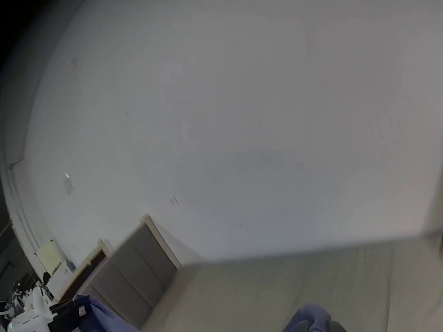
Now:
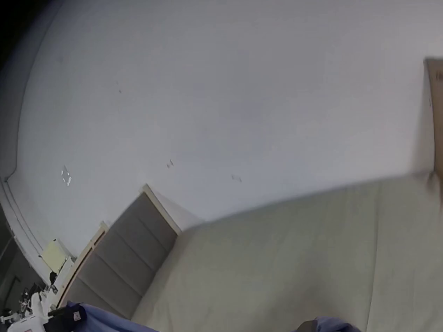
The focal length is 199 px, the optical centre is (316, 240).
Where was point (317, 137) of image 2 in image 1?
[332, 194]
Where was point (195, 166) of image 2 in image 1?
[200, 206]
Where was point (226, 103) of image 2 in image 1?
[237, 145]
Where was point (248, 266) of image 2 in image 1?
[253, 328]
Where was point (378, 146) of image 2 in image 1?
[394, 207]
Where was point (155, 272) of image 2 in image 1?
[152, 308]
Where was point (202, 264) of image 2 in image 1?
[203, 314]
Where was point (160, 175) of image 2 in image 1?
[163, 208]
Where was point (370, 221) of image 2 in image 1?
[381, 292]
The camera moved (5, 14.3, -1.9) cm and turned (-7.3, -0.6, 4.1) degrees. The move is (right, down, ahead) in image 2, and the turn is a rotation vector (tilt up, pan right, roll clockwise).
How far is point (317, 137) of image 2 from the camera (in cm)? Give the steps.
Match in image 1: (332, 194)
Lens distortion: too large to triangulate
Estimated depth ≈ 75.9 cm
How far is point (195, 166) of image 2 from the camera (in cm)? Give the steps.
Match in image 1: (200, 206)
Lens distortion: too large to triangulate
Estimated depth ≈ 84.2 cm
